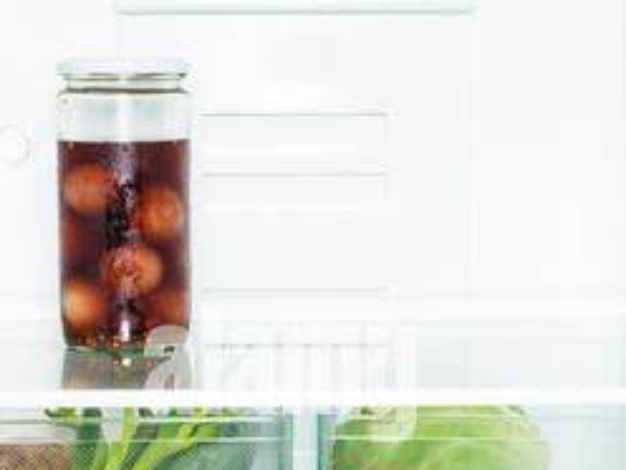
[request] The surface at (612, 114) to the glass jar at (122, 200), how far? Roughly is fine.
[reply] Approximately 0.3 metres
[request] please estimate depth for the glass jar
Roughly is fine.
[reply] Approximately 1.3 metres
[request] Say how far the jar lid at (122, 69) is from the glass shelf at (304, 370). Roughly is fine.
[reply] Approximately 0.2 metres
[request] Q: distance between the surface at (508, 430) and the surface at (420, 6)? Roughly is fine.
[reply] Approximately 0.3 metres
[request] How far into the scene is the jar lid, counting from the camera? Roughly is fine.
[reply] Approximately 1.3 metres
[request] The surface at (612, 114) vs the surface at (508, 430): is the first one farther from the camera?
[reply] Yes
